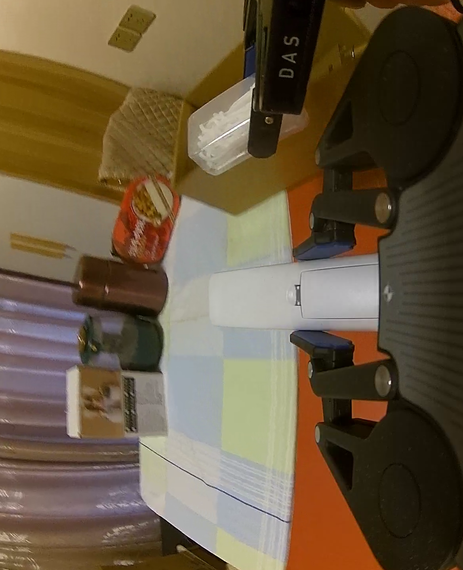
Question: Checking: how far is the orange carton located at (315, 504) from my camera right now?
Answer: I'd estimate 10.4 inches.

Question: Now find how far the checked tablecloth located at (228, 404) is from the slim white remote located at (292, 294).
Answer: That's roughly 12.5 inches.

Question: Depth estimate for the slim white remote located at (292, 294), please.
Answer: It's about 6.0 inches away.

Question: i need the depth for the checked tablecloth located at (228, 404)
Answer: Depth: 16.4 inches.

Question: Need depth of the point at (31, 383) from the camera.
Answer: I'd estimate 42.5 inches.

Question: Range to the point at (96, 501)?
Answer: Roughly 42.2 inches from the viewpoint.

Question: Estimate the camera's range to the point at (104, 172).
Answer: Depth: 25.9 inches.

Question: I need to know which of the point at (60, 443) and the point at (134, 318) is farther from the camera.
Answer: The point at (60, 443) is farther.

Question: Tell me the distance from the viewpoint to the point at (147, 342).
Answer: Approximately 22.7 inches.

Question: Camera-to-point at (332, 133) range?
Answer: Looks like 3.3 inches.

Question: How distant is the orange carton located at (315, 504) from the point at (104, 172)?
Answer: Just about 30.9 inches.

